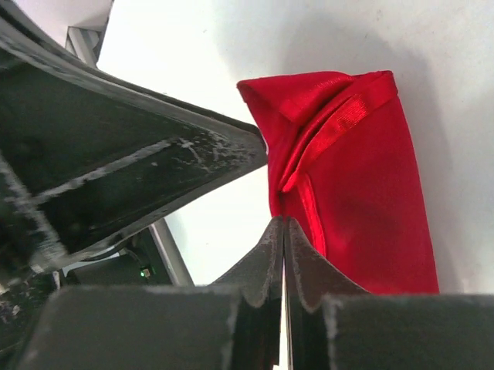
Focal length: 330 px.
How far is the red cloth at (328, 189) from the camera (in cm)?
14.6
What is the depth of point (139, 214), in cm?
12.2
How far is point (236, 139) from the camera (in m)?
0.131
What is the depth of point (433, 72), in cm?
13.0
